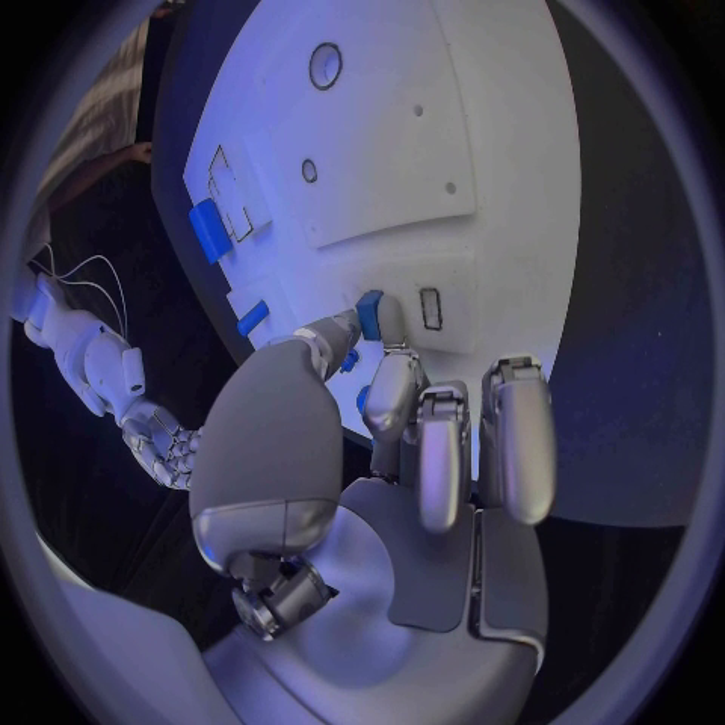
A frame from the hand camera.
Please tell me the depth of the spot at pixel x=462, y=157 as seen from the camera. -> 6.7 cm
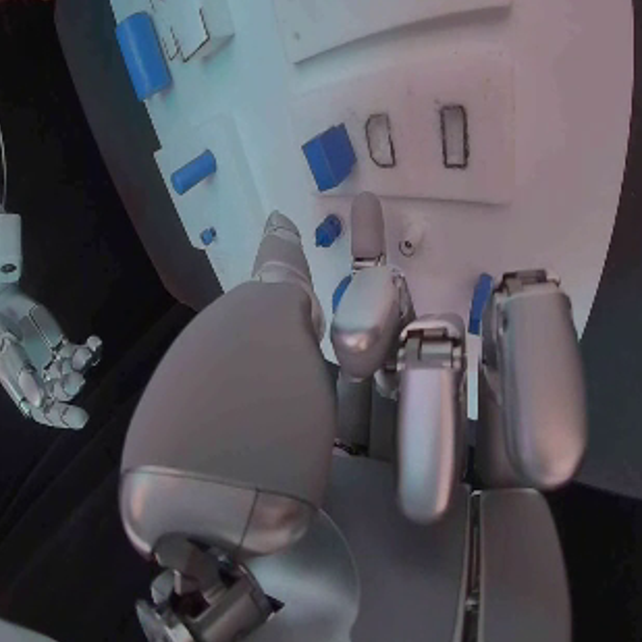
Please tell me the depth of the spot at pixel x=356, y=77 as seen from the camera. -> 11.8 cm
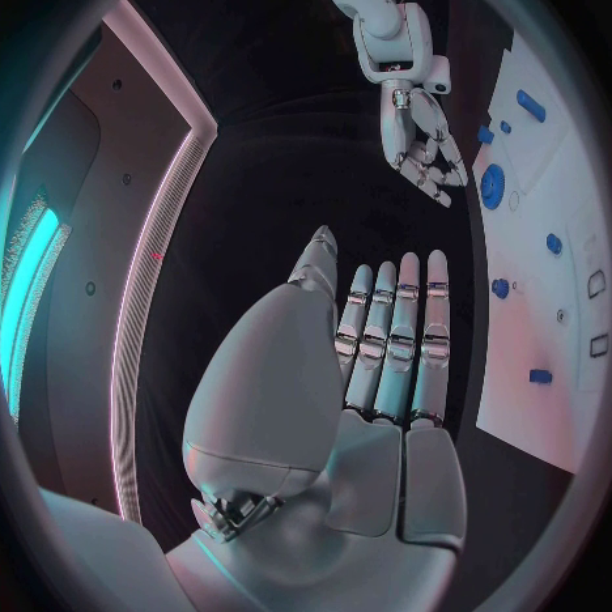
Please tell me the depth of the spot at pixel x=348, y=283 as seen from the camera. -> 55.5 cm
